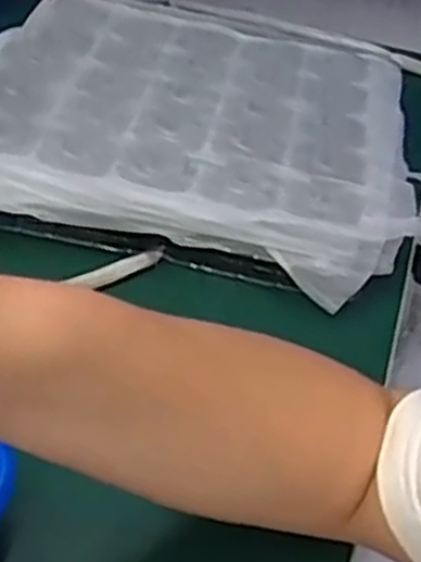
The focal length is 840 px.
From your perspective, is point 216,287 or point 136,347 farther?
point 216,287

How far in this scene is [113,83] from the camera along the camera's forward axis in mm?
581

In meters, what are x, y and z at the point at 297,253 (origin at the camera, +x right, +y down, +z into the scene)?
(0.050, -0.016, 0.497)

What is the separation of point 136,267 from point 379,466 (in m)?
0.222

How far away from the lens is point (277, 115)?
1.871 feet

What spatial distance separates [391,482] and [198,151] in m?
0.266

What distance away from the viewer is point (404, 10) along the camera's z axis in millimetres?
1029

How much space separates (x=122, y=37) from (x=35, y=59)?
7.6 centimetres

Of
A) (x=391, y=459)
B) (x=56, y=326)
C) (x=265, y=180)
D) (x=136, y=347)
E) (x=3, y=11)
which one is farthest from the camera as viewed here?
(x=3, y=11)

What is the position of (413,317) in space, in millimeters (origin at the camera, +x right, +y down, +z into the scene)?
(232, 41, 995)

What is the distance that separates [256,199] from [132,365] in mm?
249

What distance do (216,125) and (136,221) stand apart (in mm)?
96

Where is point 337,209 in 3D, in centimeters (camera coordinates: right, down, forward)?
(7.5, -4.3, 50.8)

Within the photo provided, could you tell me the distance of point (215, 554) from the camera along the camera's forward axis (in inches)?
14.94

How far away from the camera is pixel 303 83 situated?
23.66 inches

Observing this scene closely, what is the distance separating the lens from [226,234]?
0.500 meters

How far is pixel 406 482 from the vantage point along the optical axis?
32.9cm

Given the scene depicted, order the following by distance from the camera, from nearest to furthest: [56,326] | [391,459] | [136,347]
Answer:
[56,326]
[136,347]
[391,459]

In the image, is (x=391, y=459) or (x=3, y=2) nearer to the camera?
(x=391, y=459)

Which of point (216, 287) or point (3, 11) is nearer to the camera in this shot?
point (216, 287)

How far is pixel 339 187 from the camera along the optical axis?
52.3 cm

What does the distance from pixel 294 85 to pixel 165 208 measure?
0.164m

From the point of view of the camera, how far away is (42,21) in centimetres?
61.3
